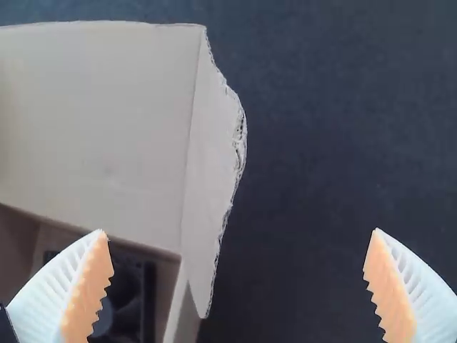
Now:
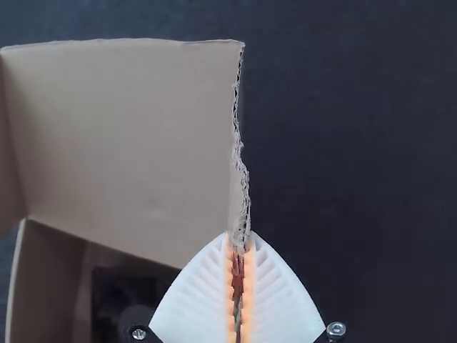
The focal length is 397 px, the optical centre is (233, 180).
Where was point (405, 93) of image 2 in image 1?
[346, 91]
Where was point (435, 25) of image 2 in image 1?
[379, 29]
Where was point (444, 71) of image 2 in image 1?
[386, 70]
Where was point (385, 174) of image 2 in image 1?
[325, 164]
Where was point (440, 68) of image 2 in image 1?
[383, 68]
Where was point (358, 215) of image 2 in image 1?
[299, 203]
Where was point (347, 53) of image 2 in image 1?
[291, 54]
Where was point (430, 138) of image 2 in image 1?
[370, 132]
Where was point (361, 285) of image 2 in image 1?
[305, 270]
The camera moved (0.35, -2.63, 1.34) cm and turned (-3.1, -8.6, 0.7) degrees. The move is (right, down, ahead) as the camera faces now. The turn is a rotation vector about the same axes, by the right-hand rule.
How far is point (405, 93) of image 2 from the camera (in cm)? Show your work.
Same point in image 1: (346, 91)
Lens distortion: too large to triangulate
Depth by eye ≈ 30.5 cm
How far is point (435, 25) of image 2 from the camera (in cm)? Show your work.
Same point in image 1: (379, 29)
Lens distortion: too large to triangulate
Depth by eye ≈ 31.4 cm
